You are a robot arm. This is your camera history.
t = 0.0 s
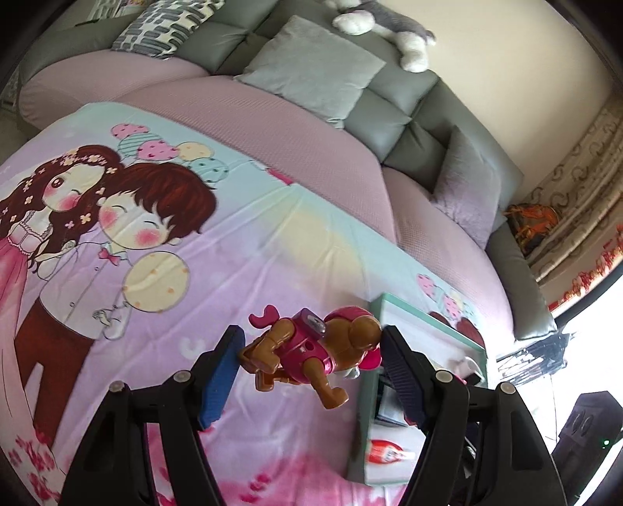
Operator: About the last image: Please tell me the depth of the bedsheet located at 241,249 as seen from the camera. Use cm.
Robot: 25.6
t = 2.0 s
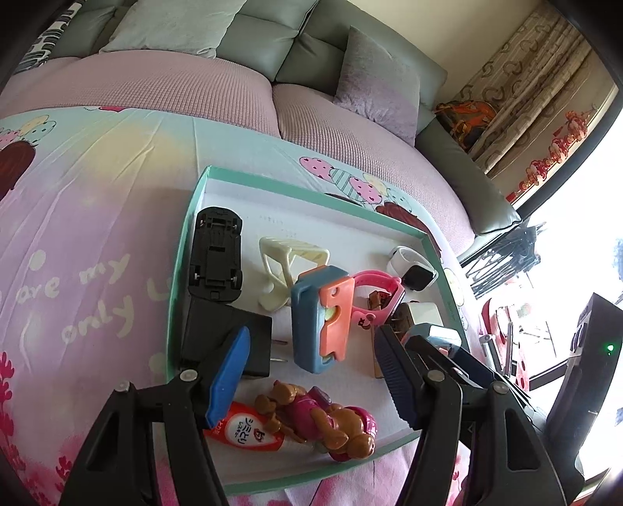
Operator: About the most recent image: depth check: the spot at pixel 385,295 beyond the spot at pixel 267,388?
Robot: yes
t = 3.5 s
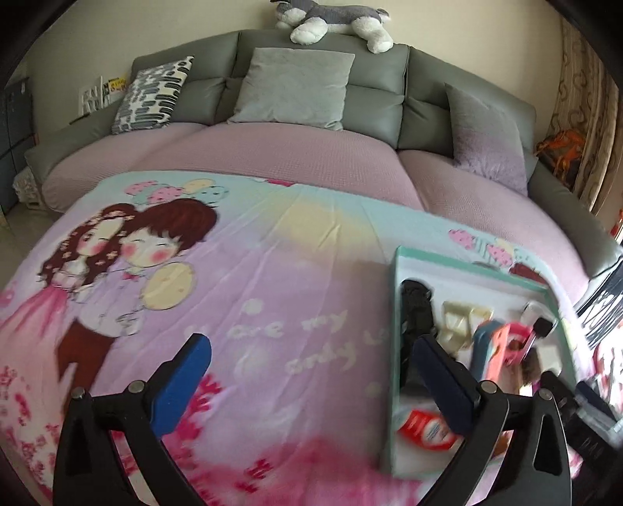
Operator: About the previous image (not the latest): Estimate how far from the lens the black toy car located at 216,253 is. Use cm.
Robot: 14.5
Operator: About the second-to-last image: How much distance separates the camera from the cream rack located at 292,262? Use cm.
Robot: 14.5
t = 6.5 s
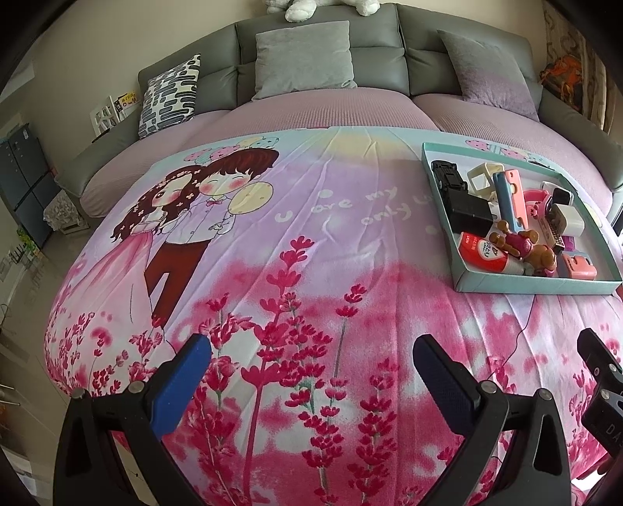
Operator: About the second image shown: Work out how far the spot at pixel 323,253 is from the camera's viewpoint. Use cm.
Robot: 14.7
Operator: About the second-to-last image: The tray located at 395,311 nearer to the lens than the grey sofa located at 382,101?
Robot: yes
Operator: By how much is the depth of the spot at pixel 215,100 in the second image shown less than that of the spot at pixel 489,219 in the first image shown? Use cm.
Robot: 51.8
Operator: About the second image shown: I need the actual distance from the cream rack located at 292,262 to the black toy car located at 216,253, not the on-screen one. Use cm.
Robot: 5.0
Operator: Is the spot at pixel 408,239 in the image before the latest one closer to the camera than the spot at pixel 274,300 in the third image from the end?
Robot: no
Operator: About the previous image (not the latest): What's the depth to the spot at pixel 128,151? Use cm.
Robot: 57.1
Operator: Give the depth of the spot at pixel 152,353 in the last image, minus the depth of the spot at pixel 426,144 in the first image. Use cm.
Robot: -64.3
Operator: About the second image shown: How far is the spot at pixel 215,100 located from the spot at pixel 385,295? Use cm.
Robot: 41.9
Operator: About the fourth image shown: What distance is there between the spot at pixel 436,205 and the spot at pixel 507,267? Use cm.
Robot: 11.0
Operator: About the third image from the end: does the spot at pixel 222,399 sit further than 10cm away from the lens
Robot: no
